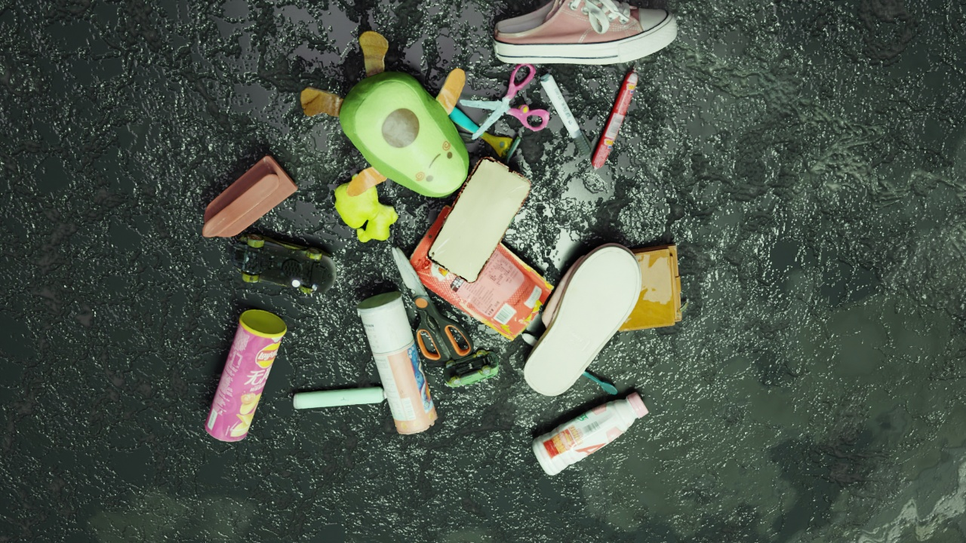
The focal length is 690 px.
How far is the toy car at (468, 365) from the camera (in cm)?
111.4
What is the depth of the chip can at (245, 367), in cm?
109.3
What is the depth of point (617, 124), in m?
0.973
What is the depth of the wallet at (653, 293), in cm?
107.3
